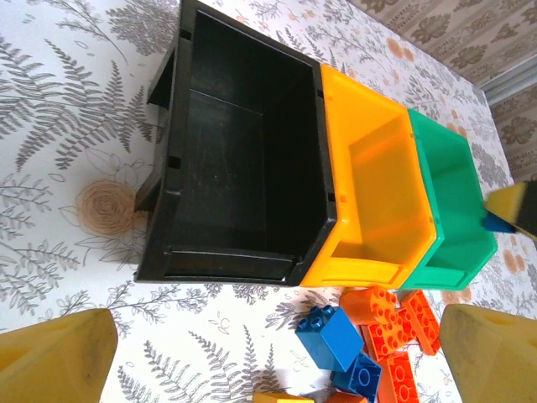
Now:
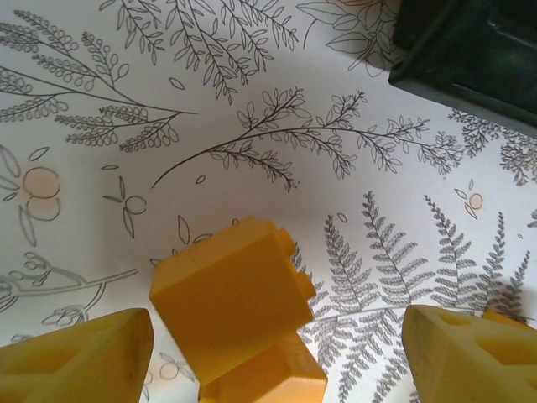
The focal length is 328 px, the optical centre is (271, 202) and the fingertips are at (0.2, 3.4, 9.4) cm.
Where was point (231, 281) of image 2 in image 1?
out of view
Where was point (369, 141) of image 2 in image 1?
[140, 308]
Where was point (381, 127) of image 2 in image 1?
[147, 297]
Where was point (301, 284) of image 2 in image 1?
out of view
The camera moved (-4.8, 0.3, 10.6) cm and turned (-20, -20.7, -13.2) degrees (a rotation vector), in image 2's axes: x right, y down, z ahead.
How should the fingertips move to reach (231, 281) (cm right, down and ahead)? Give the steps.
Same point in image 1: out of view, so can't triangulate
Estimated depth: about 9.1 cm
Right of the camera = (x - centre x) * depth / focal length = (231 - 271) * 9.1 / 328 = -1.1 cm
Down from the camera = (y - centre y) * depth / focal length = (281 - 202) * 9.1 / 328 = 2.2 cm
From the fingertips = (right, down, depth) - fingertips = (-1.1, 2.2, 9.1) - (0.2, 3.4, 9.4) = (-1.3, -1.2, -0.3) cm
Between the fingers? maybe
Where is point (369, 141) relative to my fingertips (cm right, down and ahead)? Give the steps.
Same point in image 1: (140, 308)
Lens distortion: small
With the camera's turn undone = (140, 308) rotated by (20, 20.7, 13.2) degrees = (262, 171)
Disparity in x = 262 - 369 = -107 px
Pixels from centre = 262 - 271 = -9 px
Depth = (focal length * move right - pixels from centre * move ahead) / disparity = (328 * (-4.8) - (-9) * 10.6) / (-107) = (-1574.4 - (-95.4)) / (-107) = -1479 / (-107) = 13.8 cm
Right of the camera = (x - centre x) * depth / focal length = (369 - 271) * 13.8 / 328 = 4.1 cm
Down from the camera = (y - centre y) * depth / focal length = (141 - 202) * 13.8 / 328 = -2.6 cm
From the fingertips = (right, down, depth) - fingertips = (4.1, -2.6, 13.8) - (0.2, 3.4, 9.4) = (3.9, -6.0, 4.4) cm
Between the fingers? no
